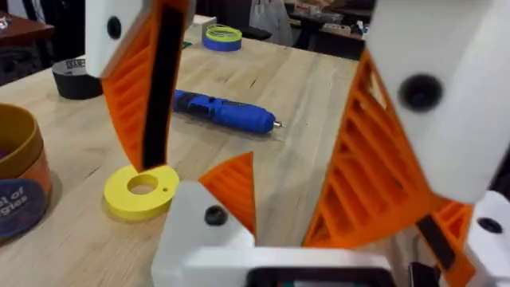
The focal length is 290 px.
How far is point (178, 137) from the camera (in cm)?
47.7
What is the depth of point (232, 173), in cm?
14.4
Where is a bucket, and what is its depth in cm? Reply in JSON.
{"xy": [20, 187], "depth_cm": 27.7}
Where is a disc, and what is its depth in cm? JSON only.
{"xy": [142, 190], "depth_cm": 37.3}
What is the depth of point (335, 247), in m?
0.133
